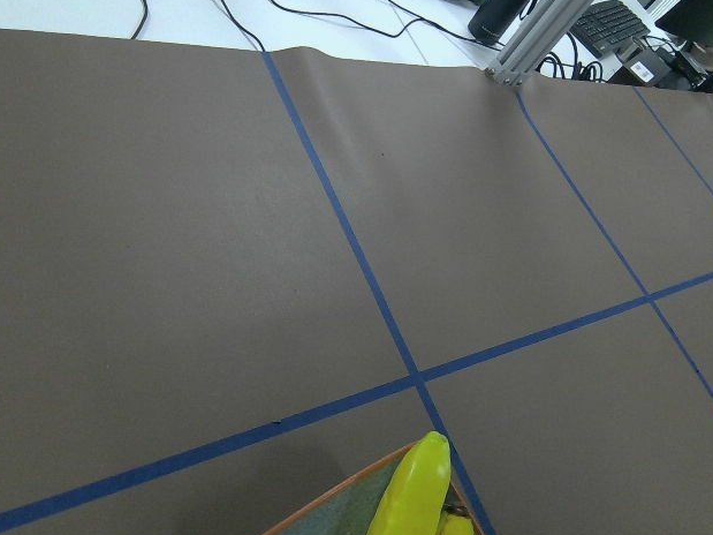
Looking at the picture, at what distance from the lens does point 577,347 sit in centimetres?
58.0

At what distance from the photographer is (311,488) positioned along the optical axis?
0.377 meters

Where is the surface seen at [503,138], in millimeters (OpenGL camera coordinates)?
(201, 175, -732)

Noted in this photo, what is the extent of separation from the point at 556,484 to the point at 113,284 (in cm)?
40.7

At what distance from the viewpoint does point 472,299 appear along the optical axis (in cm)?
54.6

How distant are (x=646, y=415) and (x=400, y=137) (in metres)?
0.410

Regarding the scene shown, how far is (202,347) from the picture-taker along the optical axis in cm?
39.4

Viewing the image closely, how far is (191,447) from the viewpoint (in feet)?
1.166

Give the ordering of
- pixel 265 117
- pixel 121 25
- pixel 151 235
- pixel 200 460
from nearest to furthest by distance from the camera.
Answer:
1. pixel 200 460
2. pixel 151 235
3. pixel 265 117
4. pixel 121 25

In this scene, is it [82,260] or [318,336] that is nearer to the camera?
[82,260]

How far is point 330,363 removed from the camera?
435 mm

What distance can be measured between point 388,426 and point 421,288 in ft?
0.480

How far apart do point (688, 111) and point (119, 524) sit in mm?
1252

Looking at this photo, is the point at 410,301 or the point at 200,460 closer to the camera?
the point at 200,460

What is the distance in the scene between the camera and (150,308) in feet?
1.287

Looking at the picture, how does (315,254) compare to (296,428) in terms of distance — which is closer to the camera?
(296,428)

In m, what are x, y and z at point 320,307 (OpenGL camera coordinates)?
(-0.031, -0.034, -0.459)

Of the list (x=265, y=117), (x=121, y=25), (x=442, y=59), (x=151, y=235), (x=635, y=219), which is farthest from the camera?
(x=442, y=59)

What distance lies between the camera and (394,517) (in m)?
0.313

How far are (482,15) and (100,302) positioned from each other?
98.1cm

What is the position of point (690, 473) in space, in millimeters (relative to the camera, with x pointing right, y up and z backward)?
(351, -216, -556)

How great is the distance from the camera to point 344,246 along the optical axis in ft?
1.661

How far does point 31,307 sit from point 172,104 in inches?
9.25
